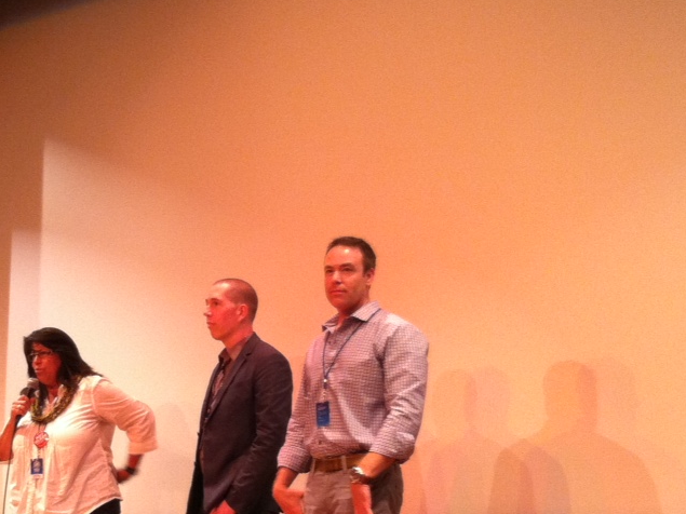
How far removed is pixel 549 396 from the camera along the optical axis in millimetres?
3753

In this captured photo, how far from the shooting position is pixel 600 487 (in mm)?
3606

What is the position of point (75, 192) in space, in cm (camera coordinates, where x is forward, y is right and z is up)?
(521, -122, 30)

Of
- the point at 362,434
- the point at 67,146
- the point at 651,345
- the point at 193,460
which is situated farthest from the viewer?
the point at 67,146

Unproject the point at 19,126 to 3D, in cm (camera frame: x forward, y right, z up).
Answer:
(555, -157, 64)

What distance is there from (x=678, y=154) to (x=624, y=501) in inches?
41.9

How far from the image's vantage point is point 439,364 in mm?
3996

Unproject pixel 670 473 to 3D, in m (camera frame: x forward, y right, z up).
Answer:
(3.51, 0.96, -0.64)

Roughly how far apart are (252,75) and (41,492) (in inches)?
74.1

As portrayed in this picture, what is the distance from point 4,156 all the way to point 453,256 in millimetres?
2585

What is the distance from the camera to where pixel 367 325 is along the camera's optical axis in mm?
3187

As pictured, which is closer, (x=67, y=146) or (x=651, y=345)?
(x=651, y=345)

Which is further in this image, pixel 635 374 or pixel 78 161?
pixel 78 161

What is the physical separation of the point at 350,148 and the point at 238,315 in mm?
939

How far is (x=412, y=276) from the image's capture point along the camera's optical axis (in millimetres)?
4113

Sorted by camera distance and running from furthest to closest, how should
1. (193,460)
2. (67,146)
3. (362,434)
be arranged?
1. (67,146)
2. (193,460)
3. (362,434)

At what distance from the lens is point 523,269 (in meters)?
3.90

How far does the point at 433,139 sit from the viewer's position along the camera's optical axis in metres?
4.18

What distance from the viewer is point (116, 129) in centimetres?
513

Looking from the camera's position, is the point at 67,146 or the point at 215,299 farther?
the point at 67,146

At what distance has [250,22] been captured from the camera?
4.83 meters

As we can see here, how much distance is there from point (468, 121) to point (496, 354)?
2.71ft

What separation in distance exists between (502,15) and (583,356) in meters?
1.23
